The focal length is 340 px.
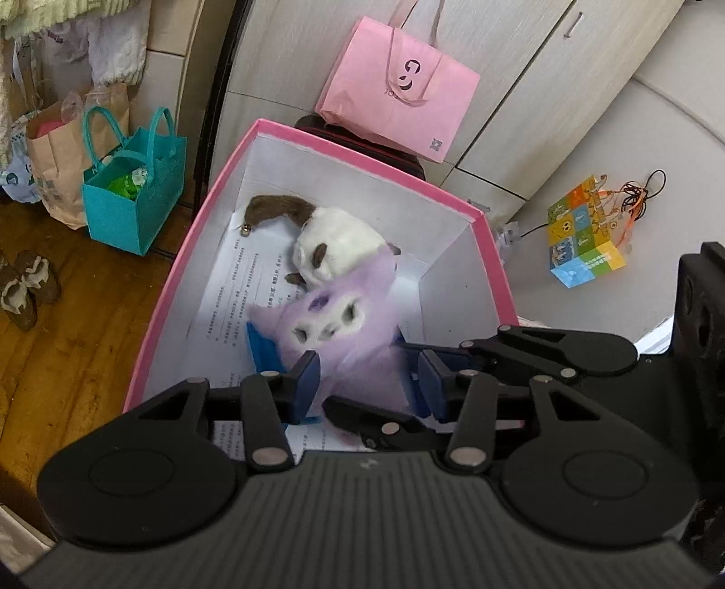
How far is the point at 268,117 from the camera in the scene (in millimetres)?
627

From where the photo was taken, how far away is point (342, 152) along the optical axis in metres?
0.195

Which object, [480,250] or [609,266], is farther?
[609,266]

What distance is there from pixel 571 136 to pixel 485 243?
765 mm

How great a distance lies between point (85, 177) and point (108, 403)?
0.472m

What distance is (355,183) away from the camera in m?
0.207

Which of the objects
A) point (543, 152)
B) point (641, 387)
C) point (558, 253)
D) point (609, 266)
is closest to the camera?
point (641, 387)

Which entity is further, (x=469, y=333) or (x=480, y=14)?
(x=480, y=14)

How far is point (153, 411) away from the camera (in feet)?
0.228

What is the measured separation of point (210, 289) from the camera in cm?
19.7

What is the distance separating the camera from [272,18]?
18.25 inches

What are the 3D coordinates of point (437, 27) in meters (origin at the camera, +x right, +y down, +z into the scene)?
(0.138, -0.494, 0.516)

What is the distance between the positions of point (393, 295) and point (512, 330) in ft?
0.352

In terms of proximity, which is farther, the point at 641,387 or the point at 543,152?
the point at 543,152

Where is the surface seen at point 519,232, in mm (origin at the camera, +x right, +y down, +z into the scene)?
(453, -142, 931)

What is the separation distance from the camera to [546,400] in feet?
0.249

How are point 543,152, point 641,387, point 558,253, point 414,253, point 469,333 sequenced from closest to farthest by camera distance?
point 641,387 → point 469,333 → point 414,253 → point 558,253 → point 543,152

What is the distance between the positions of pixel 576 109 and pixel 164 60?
3.194ft

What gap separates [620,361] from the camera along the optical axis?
142 millimetres

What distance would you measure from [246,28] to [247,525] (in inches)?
27.31

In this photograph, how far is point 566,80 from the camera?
592 mm

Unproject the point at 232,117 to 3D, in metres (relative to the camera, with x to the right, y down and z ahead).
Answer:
(-0.280, -0.340, 0.608)

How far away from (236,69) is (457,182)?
0.602 metres
